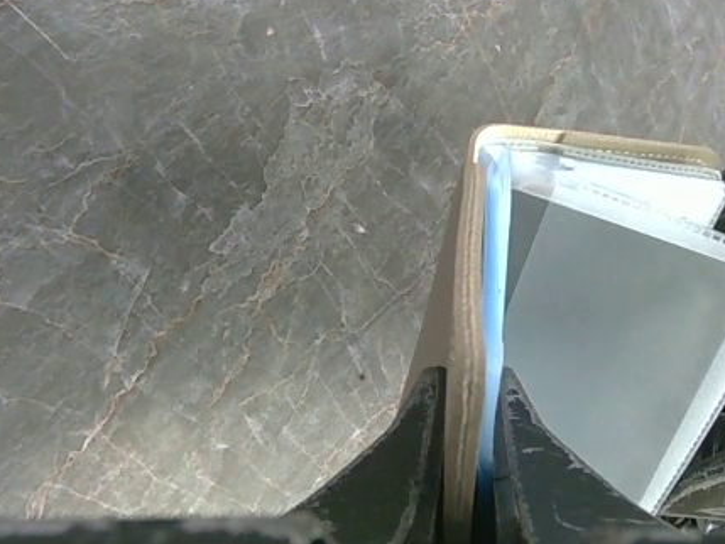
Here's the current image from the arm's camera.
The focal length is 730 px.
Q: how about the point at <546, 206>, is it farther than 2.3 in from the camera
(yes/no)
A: yes
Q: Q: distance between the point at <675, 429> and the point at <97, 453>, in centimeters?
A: roughly 15.8 cm
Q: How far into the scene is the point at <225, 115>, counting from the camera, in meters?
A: The depth is 0.244 m.
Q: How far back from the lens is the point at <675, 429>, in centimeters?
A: 15.7 cm from the camera.
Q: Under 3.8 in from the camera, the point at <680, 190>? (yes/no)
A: no
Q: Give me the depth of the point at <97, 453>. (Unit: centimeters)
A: Its depth is about 21.9 cm.
